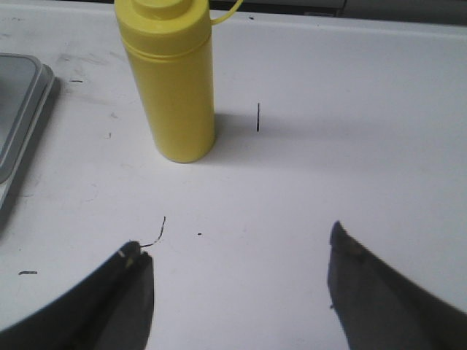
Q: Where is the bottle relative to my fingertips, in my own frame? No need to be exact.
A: Left: 0.04 meters / up: 0.07 meters / forward: 0.14 meters
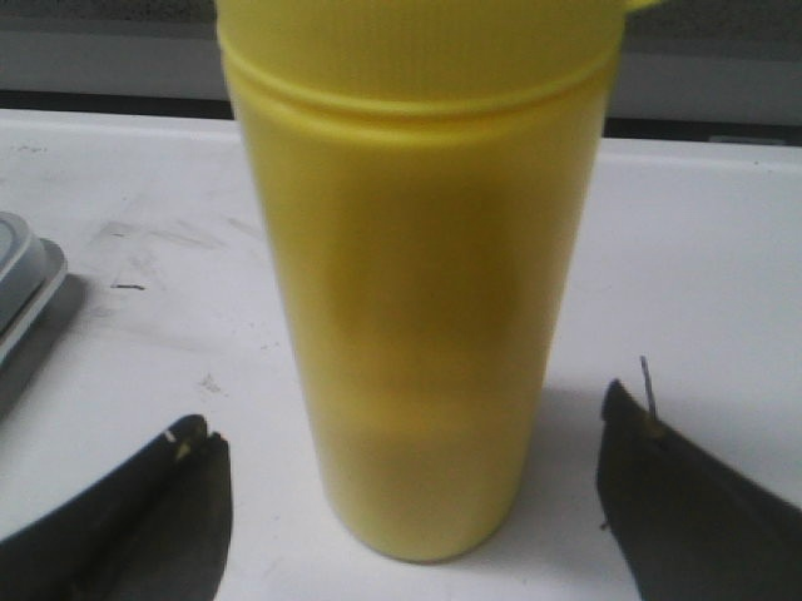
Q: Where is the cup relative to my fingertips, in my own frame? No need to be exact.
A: Right: 0.00 meters / up: 0.06 meters / back: 0.01 meters
